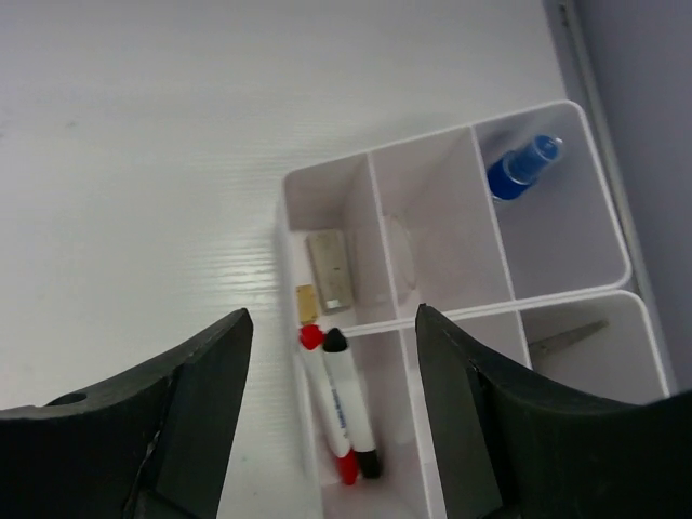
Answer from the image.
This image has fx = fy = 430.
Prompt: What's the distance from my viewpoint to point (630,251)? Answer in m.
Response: 0.382 m.

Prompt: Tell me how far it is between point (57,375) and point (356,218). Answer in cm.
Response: 20.4 cm.

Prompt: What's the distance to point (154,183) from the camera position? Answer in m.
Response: 0.294 m.

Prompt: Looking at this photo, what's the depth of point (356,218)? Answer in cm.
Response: 26.4 cm.

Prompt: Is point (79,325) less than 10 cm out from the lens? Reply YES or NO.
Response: NO.

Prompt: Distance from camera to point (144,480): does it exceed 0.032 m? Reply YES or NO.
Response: YES.

